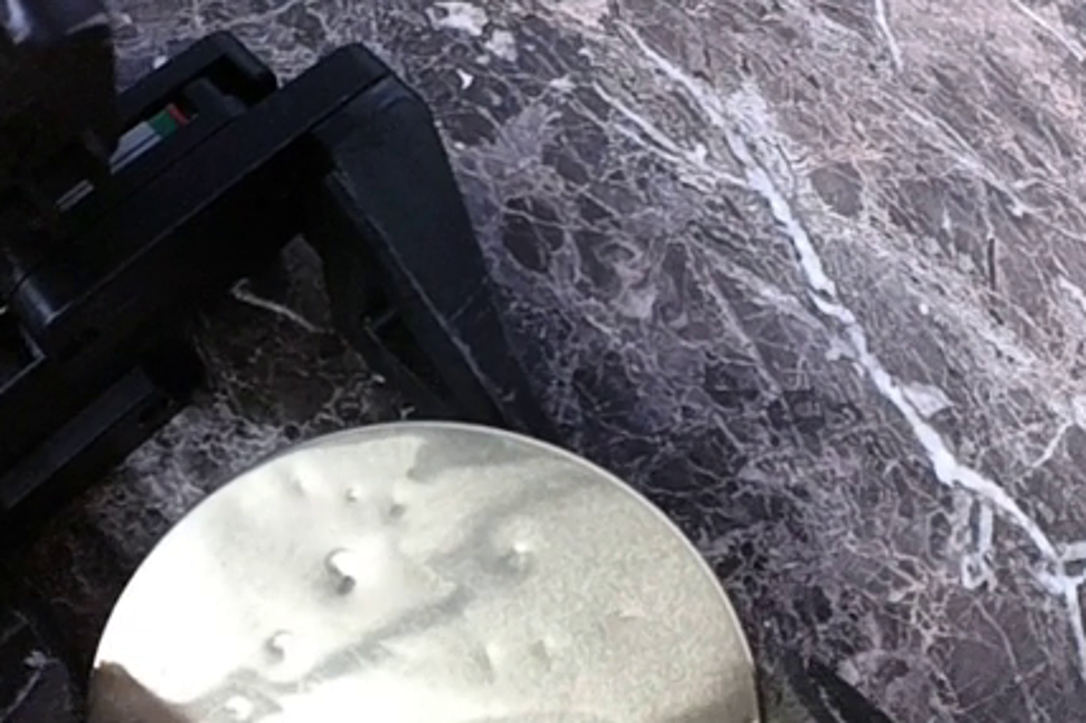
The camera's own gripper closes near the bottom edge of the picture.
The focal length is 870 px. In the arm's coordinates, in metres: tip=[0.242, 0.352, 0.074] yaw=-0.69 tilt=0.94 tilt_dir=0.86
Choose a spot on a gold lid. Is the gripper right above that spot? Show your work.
Gold lid: at (430, 653)
Spot straight below the gripper: (418, 714)
Offset right in the image ≈ 0.001 m
Offset up in the image ≈ 0.008 m
Image right, in the arm's axes = (cos(yaw), sin(yaw)) = (cos(-0.69), sin(-0.69)) = (0.771, -0.637)
Image up, in the arm's axes = (-sin(yaw), cos(yaw)) = (0.637, 0.771)
Move = offset right × image right + offset up × image up = 0.001 × (0.771, -0.637) + 0.008 × (0.637, 0.771) = (0.006, 0.006) m
Goal = tip + move = (0.242, 0.352) + (0.006, 0.006) = (0.248, 0.358) m
Distance to move = √(0.006² + 0.006²) = 0.008 m
Lined up (within 0.02 m)? 0.008 < 0.02, so yes
